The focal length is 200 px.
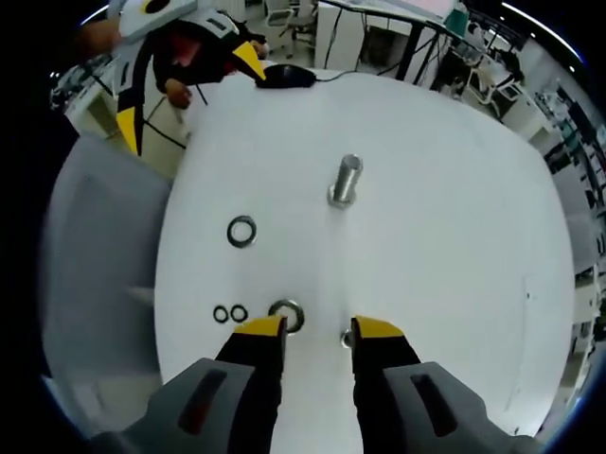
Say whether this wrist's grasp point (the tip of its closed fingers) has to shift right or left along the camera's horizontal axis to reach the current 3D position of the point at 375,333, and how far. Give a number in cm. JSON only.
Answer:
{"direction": "right", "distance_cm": 2.5}

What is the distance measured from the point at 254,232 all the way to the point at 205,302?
0.307 ft

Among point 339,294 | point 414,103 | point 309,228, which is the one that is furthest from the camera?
point 414,103

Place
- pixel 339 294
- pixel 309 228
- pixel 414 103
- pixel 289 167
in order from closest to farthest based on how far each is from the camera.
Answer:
pixel 339 294, pixel 309 228, pixel 289 167, pixel 414 103

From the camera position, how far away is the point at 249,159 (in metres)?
0.240

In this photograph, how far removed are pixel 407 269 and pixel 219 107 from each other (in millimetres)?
382

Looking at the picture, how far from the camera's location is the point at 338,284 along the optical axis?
19.4 cm

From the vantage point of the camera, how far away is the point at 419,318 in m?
0.182

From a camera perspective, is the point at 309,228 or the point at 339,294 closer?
the point at 339,294

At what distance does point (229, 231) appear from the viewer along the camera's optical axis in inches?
8.17

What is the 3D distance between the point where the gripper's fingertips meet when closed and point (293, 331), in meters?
0.066

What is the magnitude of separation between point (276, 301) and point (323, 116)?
0.855 ft

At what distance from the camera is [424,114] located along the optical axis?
0.950 ft

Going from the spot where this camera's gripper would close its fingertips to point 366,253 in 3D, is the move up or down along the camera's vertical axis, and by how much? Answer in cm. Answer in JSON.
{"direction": "up", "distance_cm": 3.9}

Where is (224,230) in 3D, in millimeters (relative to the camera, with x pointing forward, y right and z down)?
(209, -95, -1)

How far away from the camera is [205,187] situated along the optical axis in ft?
0.741

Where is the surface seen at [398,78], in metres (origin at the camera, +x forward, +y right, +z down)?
(0.555, 0.340, -0.590)

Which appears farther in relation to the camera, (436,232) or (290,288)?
(436,232)

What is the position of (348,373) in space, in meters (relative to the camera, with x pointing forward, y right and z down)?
(0.164, 0.039, 0.144)

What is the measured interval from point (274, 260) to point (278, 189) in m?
0.082

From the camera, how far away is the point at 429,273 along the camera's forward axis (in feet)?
0.651

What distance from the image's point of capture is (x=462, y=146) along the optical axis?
0.273 metres

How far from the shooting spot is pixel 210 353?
16.5cm

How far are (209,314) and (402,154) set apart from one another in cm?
31.8

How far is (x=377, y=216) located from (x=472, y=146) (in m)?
0.301

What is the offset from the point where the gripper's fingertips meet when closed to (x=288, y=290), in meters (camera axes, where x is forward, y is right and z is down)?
(0.065, -0.026, -0.003)

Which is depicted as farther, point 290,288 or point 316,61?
point 316,61
